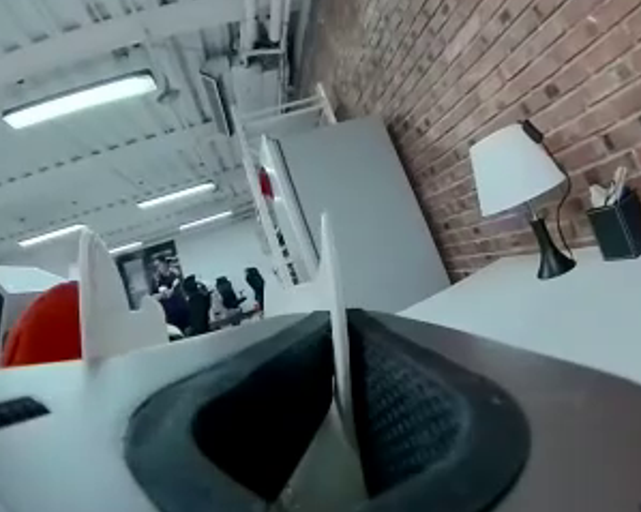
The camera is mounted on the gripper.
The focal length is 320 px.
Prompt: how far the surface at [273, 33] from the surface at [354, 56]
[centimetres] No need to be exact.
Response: 79 cm

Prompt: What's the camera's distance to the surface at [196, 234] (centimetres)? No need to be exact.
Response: 475 cm

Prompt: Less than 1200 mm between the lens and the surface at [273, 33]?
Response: nope

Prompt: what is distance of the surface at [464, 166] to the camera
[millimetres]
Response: 1075 mm

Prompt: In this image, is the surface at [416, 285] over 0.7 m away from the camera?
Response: yep

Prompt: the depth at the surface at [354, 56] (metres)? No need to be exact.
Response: 1.48 m

